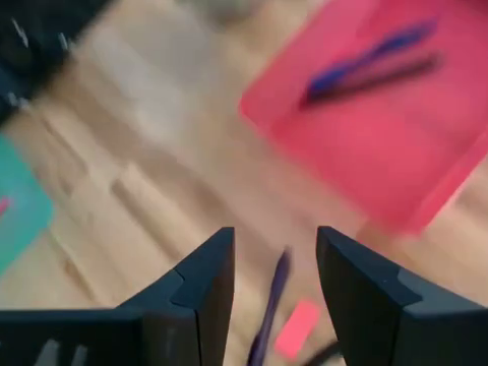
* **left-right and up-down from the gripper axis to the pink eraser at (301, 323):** right by 3.7 cm; down by 16.4 cm
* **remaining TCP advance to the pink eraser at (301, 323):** 13.5 cm
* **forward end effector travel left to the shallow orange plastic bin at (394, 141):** 21.2 cm
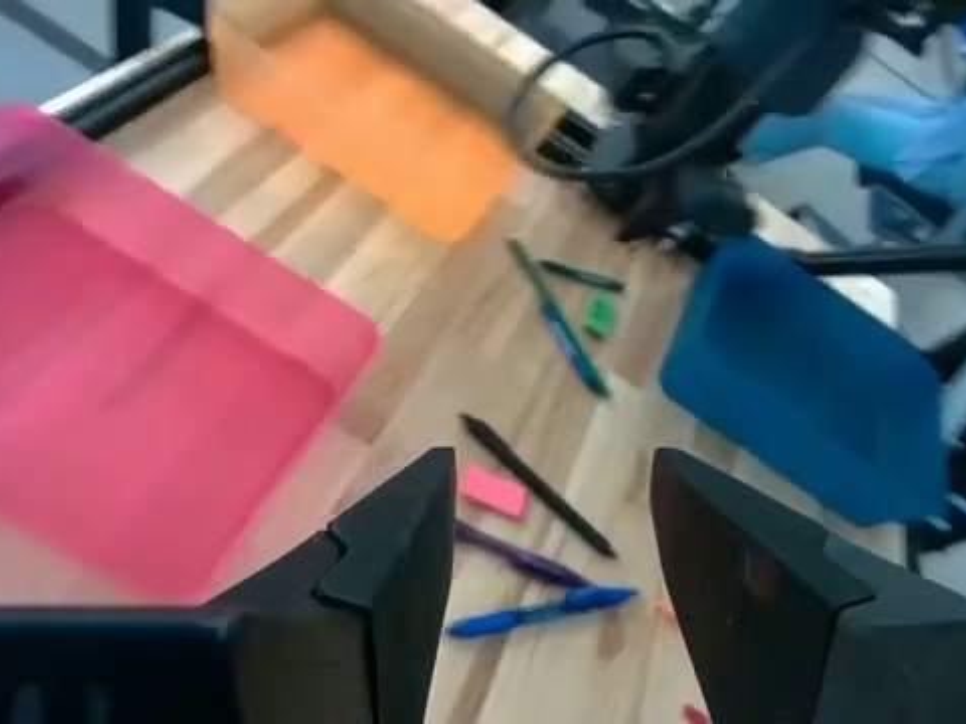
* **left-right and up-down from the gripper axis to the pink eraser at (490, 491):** left by 2.2 cm; down by 17.3 cm
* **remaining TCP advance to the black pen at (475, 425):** 32.4 cm
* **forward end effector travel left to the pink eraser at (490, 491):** 28.8 cm
